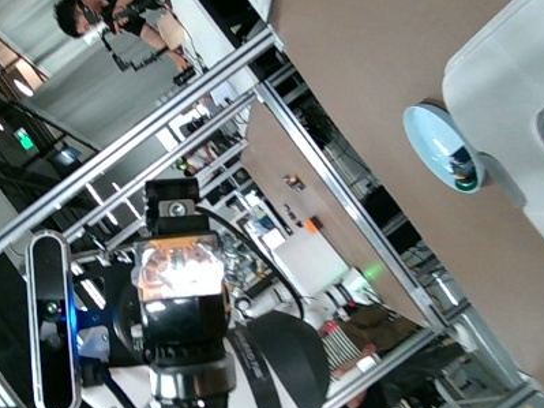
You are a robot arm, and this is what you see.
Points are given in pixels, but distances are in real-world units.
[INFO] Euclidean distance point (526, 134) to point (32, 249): 395mm
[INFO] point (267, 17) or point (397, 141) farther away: point (267, 17)
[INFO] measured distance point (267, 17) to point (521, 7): 1082mm
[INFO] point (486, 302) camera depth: 1354mm
